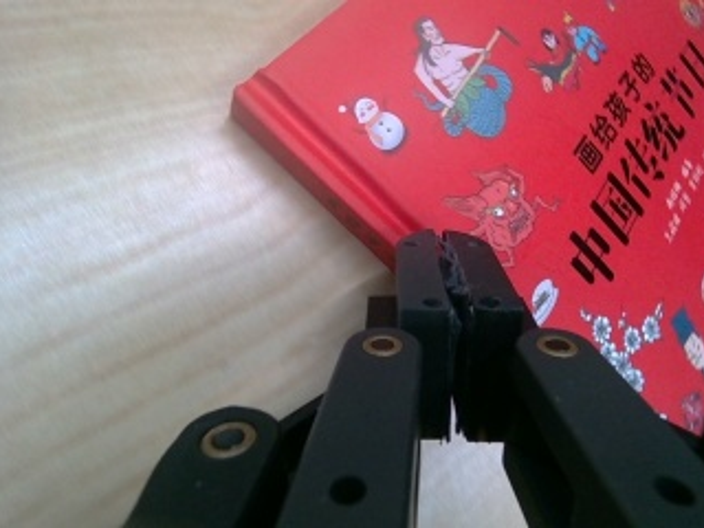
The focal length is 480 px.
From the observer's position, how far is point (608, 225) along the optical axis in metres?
0.122

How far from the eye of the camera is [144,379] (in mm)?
94

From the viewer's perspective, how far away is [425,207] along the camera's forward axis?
3.87 inches

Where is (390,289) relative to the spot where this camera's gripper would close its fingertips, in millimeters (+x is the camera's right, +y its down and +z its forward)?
(-10, 4, 4)

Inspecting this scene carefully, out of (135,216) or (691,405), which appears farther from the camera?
(691,405)

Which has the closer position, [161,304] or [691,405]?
[161,304]

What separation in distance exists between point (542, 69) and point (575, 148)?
0.023 metres

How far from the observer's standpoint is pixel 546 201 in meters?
0.112

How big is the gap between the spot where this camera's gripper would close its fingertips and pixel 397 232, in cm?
1.8

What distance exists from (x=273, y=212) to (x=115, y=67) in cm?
4.3

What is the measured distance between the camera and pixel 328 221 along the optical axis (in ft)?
0.370

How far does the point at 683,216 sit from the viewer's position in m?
0.143

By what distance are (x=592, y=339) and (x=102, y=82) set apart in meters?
0.122

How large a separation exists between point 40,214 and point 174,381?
4.0 centimetres

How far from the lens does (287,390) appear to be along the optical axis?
0.337 ft

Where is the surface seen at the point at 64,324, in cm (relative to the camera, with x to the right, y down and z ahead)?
(-5.2, 1.1, 9.1)

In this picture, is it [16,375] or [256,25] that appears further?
[256,25]

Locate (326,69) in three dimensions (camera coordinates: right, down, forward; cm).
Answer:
(-0.5, -3.9, 9.5)

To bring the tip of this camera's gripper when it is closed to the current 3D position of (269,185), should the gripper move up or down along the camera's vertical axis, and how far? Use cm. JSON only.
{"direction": "up", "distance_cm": 2.0}

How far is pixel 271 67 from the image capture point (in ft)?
0.305

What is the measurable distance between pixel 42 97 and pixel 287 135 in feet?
0.155

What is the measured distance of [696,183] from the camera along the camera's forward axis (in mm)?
148

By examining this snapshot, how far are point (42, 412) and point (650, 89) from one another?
0.182m

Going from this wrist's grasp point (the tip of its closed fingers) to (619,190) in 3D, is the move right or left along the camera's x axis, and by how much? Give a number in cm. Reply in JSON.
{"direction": "right", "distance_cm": 5.8}

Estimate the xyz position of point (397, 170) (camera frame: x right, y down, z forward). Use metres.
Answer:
(0.009, -0.019, 0.098)
